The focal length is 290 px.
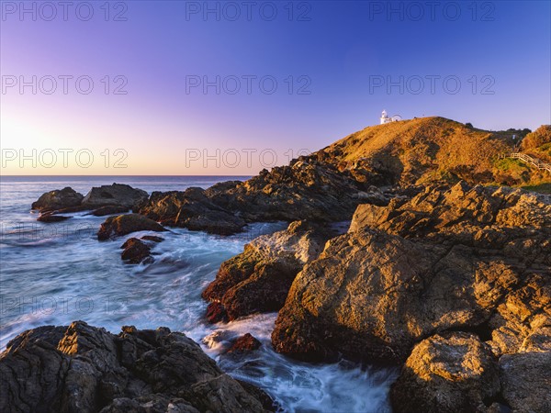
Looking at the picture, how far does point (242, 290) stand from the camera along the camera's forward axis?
46.6 feet

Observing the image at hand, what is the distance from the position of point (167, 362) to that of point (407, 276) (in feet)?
26.2

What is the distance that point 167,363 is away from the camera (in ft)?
21.9

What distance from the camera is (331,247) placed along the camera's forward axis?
480 inches

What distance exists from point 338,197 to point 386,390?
3617 cm

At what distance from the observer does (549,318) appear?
8539mm

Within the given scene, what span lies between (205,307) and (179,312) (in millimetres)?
1318

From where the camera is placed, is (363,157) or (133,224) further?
(363,157)

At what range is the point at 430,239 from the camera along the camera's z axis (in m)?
12.4

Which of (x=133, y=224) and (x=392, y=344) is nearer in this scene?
(x=392, y=344)

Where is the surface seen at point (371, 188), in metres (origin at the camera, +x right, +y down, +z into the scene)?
(15.75, -2.94, 48.38)

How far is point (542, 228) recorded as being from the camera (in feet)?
35.7

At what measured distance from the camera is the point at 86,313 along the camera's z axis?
15320 millimetres

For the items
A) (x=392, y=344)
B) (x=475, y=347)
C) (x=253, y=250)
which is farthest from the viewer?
(x=253, y=250)

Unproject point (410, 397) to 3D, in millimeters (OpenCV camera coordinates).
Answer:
(3499, 4946, 7613)

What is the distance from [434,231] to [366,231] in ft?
11.3

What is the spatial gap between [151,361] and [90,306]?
1206cm

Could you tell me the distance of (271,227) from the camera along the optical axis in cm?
3566

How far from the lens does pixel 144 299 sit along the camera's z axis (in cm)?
1708

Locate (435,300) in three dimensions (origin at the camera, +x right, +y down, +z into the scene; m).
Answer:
(5.39, 3.16, 9.91)

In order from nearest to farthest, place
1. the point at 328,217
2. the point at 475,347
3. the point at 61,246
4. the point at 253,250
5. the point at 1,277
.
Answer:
the point at 475,347 → the point at 253,250 → the point at 1,277 → the point at 61,246 → the point at 328,217

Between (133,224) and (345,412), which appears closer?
(345,412)

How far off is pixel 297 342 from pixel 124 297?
11888 mm
